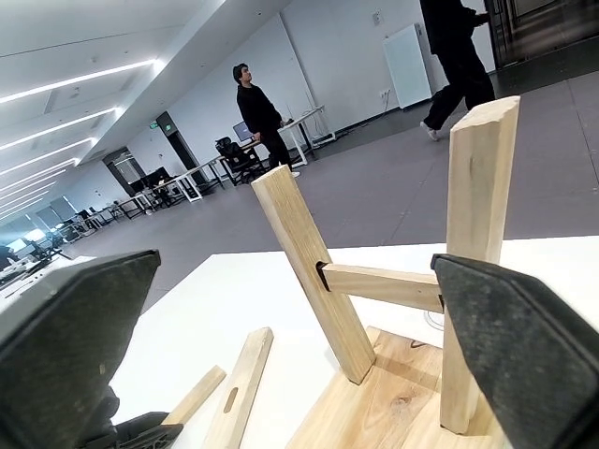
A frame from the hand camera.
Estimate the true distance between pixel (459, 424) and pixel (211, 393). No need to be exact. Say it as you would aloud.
Thirty centimetres.

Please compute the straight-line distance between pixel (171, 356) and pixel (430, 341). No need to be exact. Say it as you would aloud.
Forty-two centimetres.

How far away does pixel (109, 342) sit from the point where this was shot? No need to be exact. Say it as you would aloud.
Seven centimetres.

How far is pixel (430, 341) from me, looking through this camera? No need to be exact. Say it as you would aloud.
Thirty centimetres.

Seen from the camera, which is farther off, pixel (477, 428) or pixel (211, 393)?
Pixel (211, 393).

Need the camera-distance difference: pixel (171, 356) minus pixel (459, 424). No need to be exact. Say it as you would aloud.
Thirty centimetres.

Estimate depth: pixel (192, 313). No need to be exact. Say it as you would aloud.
Sixty centimetres.

